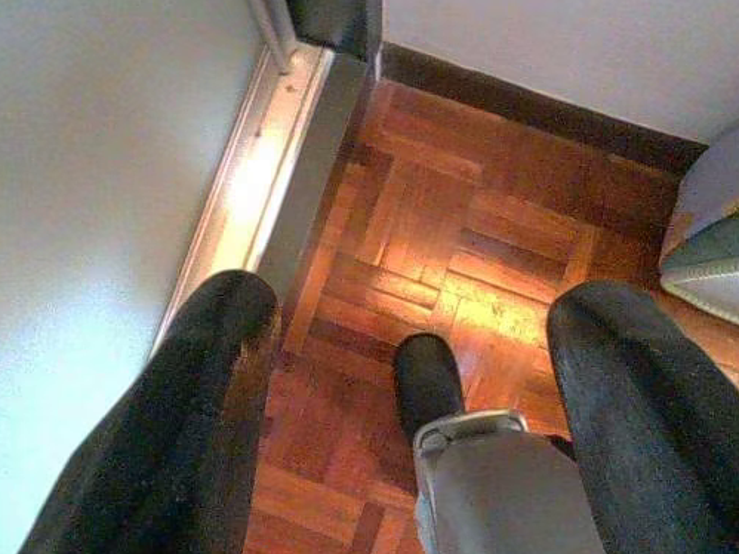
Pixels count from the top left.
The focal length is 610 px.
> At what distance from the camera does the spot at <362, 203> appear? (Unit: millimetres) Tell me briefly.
About 682 millimetres from the camera.
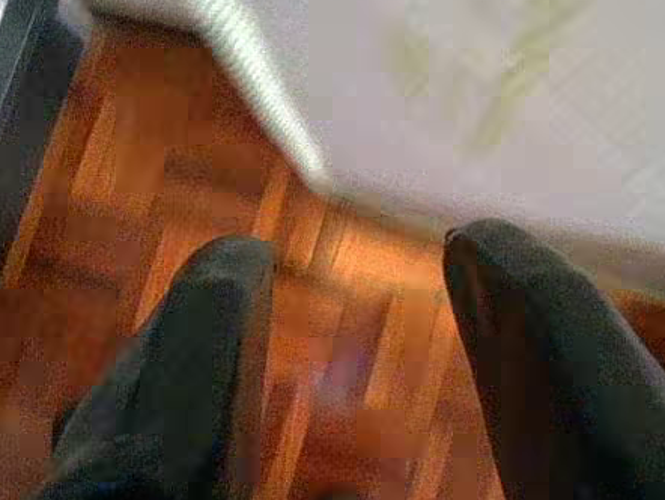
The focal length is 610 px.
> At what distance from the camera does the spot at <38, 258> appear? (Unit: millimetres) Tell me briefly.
About 775 millimetres from the camera.
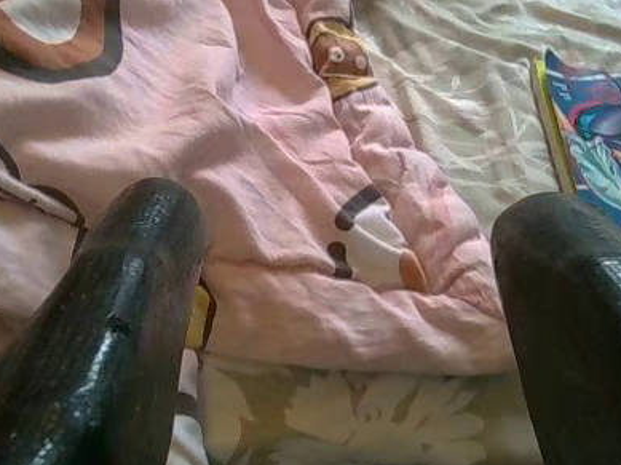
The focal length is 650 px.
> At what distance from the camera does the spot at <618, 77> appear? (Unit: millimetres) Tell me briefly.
About 499 millimetres from the camera.
